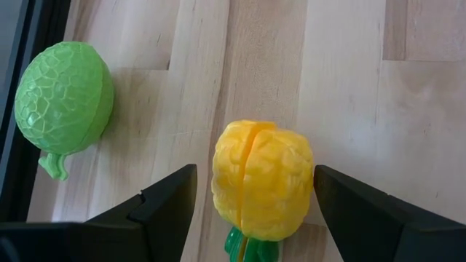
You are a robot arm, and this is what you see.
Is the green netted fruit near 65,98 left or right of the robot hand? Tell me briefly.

Pretty sure it's left.

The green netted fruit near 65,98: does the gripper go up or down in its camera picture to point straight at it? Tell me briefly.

Shift up.

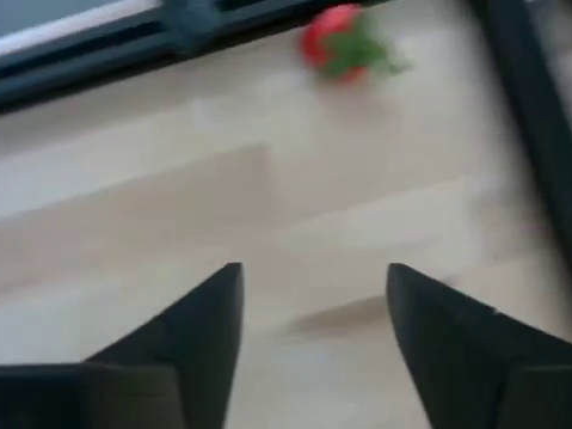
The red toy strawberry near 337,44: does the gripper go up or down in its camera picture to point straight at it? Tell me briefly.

Shift up.

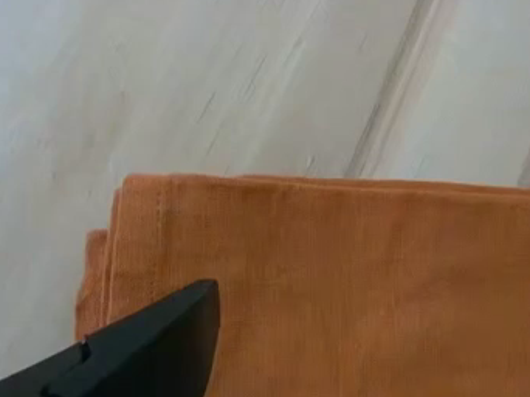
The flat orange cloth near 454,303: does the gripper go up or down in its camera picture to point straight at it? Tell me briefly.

Shift down.

